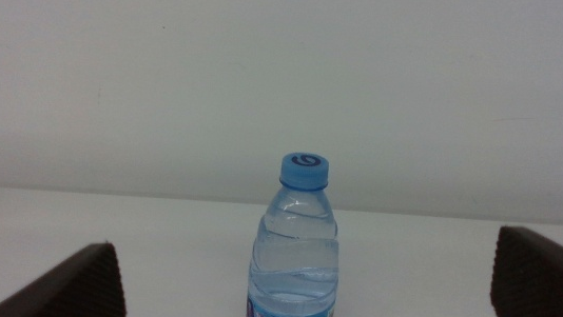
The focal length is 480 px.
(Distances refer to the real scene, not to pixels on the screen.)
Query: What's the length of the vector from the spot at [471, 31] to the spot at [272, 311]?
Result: about 0.432 meters
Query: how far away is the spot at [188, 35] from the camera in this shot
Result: about 0.593 meters
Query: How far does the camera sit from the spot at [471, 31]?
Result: about 0.591 meters
